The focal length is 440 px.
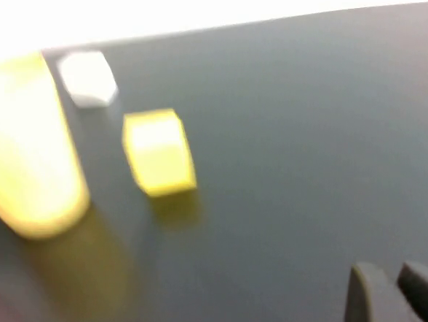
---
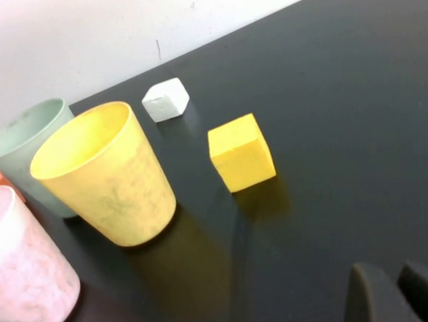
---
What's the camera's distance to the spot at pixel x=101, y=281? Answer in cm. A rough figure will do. 31cm
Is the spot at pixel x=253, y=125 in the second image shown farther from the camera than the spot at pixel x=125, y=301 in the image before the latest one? yes
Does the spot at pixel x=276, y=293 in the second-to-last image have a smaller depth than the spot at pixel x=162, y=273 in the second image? yes
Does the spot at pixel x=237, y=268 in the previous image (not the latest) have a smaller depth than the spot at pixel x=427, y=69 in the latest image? yes
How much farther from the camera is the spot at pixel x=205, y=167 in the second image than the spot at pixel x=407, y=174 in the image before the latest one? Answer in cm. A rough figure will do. 8cm
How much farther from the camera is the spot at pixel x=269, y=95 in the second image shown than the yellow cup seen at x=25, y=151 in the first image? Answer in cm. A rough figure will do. 13cm
